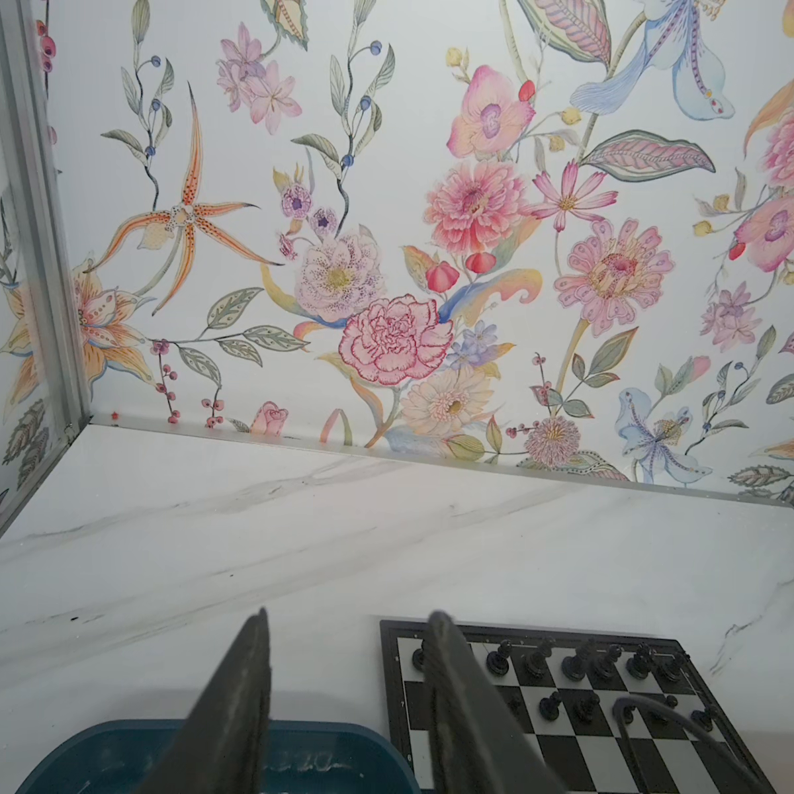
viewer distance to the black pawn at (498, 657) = 406 mm
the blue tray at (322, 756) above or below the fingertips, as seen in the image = Below
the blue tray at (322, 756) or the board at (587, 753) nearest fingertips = The blue tray
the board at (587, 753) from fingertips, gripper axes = Right: 196 mm; down: 324 mm; forward: 135 mm
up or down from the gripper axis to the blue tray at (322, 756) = Down
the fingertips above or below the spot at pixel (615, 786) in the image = Above
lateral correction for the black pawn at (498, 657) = Right
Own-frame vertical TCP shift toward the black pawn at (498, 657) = Down
